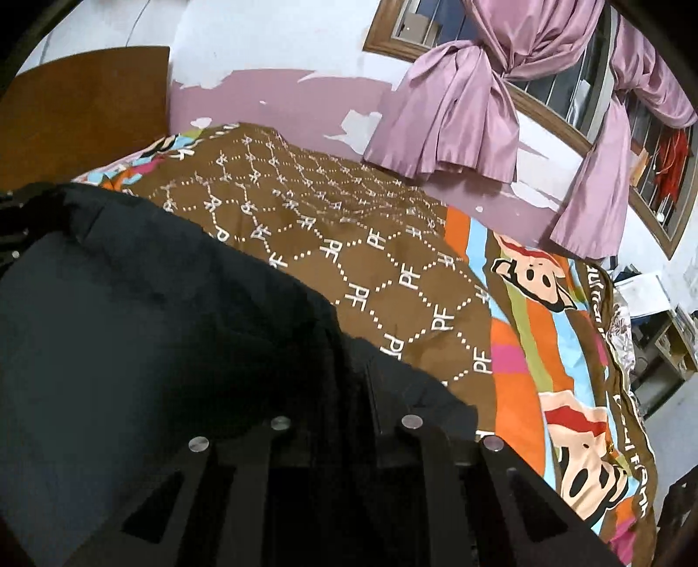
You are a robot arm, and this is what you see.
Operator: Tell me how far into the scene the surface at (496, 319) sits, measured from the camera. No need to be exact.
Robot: 30 centimetres
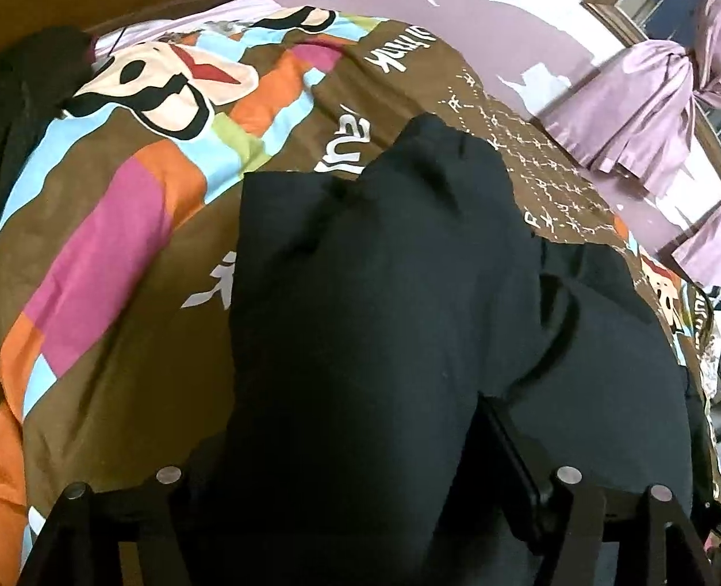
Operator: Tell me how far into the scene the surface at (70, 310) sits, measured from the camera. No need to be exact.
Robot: 18 centimetres
